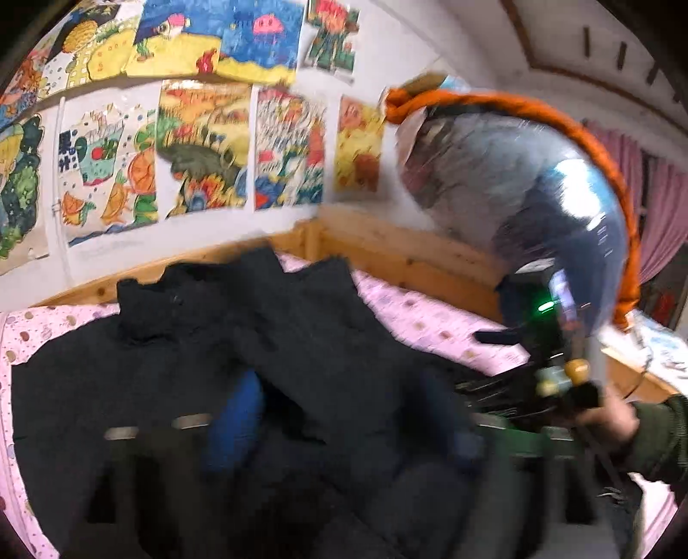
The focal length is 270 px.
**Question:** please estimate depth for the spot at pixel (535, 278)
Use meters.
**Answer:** I'd estimate 0.144 m.

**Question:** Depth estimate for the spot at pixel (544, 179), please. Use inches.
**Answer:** Maybe 11.7 in.

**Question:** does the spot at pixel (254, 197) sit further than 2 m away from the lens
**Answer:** no

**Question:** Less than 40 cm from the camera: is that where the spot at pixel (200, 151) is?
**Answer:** no

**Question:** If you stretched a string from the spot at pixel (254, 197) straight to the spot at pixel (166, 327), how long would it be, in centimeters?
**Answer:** Around 54.2 cm.

